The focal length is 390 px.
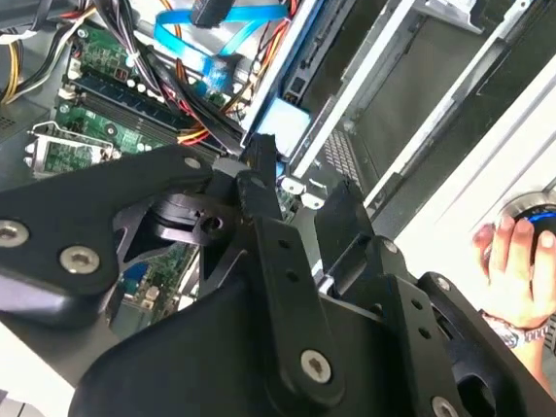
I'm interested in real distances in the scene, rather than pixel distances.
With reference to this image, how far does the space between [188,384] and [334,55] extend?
170 mm

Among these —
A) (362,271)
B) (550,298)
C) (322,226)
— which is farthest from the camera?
(550,298)

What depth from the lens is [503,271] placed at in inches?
15.52

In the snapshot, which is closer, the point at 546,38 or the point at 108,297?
the point at 108,297

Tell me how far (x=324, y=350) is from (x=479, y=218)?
416mm

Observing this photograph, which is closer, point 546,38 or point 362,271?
point 362,271

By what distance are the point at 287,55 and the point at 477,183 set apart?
295mm

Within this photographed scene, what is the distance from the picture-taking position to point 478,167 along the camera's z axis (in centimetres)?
39.0

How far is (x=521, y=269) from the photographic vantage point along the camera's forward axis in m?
0.38

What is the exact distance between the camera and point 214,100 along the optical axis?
0.34 meters

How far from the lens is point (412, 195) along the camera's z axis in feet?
0.67

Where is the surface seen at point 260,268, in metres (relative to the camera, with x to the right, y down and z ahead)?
(-0.004, 0.012, 0.080)

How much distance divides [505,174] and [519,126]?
0.169 feet

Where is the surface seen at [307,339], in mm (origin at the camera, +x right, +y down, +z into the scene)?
(5, 23, 67)

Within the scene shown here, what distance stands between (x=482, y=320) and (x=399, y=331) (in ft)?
0.13

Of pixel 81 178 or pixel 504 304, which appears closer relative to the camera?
pixel 81 178

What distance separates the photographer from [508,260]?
0.39 metres

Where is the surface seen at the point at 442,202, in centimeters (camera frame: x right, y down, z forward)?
(17.7, -0.6, 41.3)

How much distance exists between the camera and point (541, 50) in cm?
16.3

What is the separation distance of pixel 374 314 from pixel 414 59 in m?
0.25

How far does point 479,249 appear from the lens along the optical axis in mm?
431

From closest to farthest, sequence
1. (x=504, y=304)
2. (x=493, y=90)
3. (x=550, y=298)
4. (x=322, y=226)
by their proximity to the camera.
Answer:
(x=322, y=226)
(x=493, y=90)
(x=550, y=298)
(x=504, y=304)

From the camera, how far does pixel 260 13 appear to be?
219 mm
